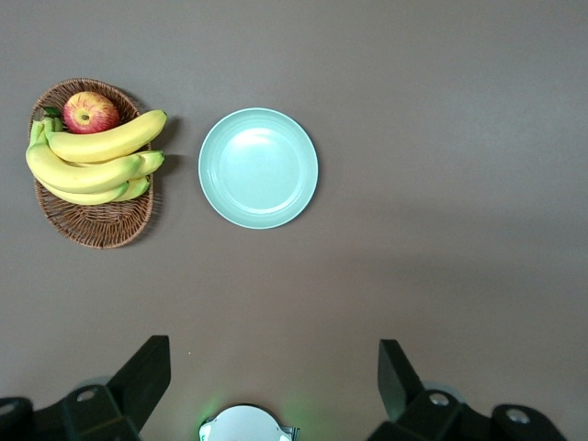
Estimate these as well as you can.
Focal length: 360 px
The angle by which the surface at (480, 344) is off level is 0°.
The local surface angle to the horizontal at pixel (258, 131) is 6°.
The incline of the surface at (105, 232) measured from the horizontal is 33°.
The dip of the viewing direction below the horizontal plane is 78°.
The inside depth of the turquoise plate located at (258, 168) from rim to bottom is 0.020 metres.
